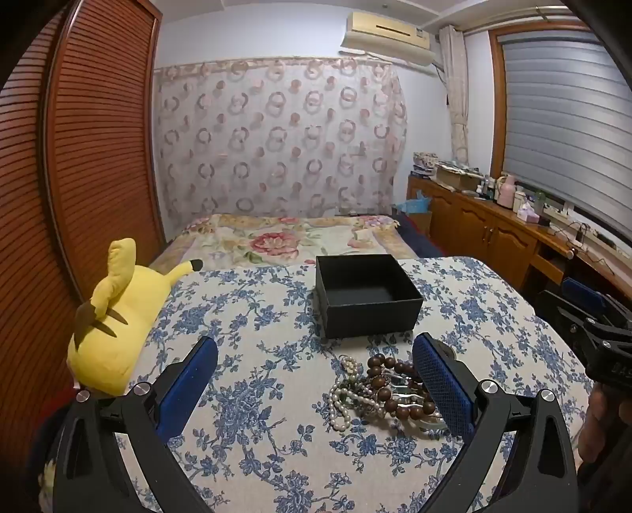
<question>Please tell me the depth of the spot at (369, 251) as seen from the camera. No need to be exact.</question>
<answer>The spot at (369, 251) sits 119 centimeters from the camera.</answer>
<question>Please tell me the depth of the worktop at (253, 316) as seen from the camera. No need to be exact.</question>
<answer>The worktop at (253, 316) sits 35 centimeters from the camera.</answer>
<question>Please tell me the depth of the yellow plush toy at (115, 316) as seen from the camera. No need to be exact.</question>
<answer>The yellow plush toy at (115, 316) sits 43 centimeters from the camera.</answer>
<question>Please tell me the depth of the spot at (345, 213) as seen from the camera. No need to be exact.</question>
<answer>The spot at (345, 213) sits 231 centimeters from the camera.</answer>
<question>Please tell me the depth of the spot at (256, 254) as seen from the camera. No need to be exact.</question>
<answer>The spot at (256, 254) sits 111 centimeters from the camera.</answer>
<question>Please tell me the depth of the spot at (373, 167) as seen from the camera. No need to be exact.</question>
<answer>The spot at (373, 167) sits 210 centimeters from the camera.</answer>
